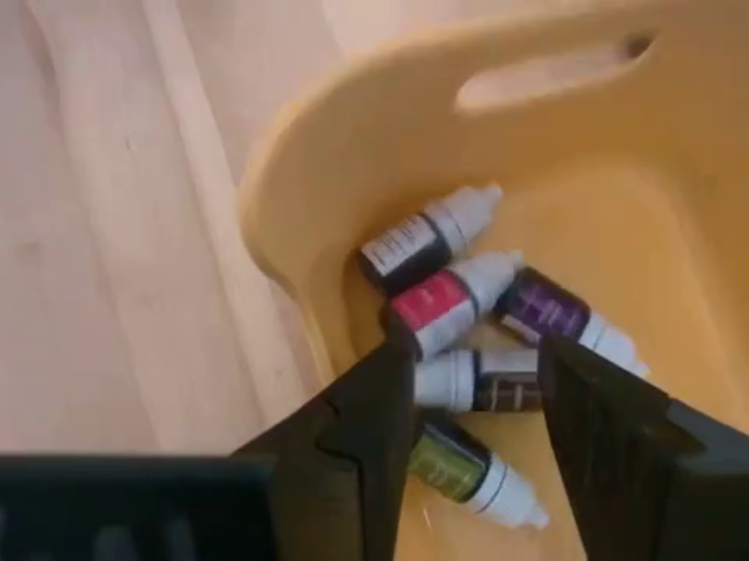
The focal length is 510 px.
how much do we shift the wrist sideways to center the fingers on the yellow-orange bin at <737, 234>
I need it in metres.
=> right 0.086m
Looking at this frame, how far are the fingertips from the white-and-dark bottle at <470, 379> in metres?
=> ~0.040m
Up or down from the gripper's aim in the wrist cam: how far to the yellow-orange bin at <737, 234> in metres?
=> up 0.014m
For this image, determine the depth of the yellow-orange bin at <737, 234>. I need it in metres.
=> ~0.156m
